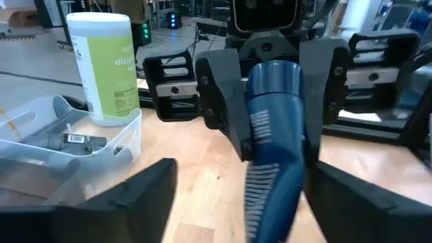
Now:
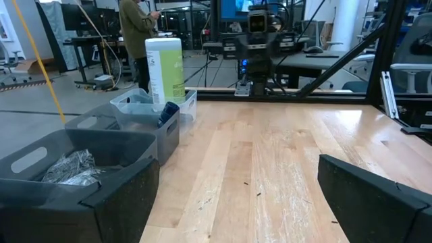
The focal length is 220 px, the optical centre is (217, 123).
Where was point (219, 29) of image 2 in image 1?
[212, 1]
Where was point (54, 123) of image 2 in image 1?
[27, 88]
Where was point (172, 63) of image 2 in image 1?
[112, 59]
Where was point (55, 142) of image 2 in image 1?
out of view
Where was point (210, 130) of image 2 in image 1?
hidden
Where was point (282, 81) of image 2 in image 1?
hidden
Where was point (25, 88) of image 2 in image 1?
[3, 42]
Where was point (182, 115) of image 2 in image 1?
[101, 165]
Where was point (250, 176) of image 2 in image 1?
out of view
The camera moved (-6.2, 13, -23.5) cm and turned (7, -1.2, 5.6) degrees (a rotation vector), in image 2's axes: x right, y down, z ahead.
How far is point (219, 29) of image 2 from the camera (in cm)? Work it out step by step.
Same point in image 1: (212, 1)
Lens distortion: small
Corrected for the turn = (212, 1) rotated by (-7, 1.2, -5.6) degrees = (207, 35)
Parallax in x = 207 - 219 = -12 px
Pixels from centre = 207 - 217 = -10 px
Depth = (focal length * move right - pixels from centre * move ahead) / parallax = (220 * (-6.2) - (-10) * (-23.5)) / (-12) = (-1364 - 235) / (-12) = -1599 / (-12) = 133.2 cm
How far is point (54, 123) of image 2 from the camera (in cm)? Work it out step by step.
Same point in image 1: (27, 88)
Lens distortion: small
Corrected for the turn = (27, 88) rotated by (-7, 1.2, -5.6) degrees = (35, 133)
Parallax in x = 35 - 54 = -19 px
Pixels from centre = 35 - 217 = -182 px
Depth = (focal length * move right - pixels from centre * move ahead) / parallax = (220 * (-6.2) - (-182) * (-23.5)) / (-19) = (-1364 - 4277) / (-19) = -5641 / (-19) = 296.9 cm
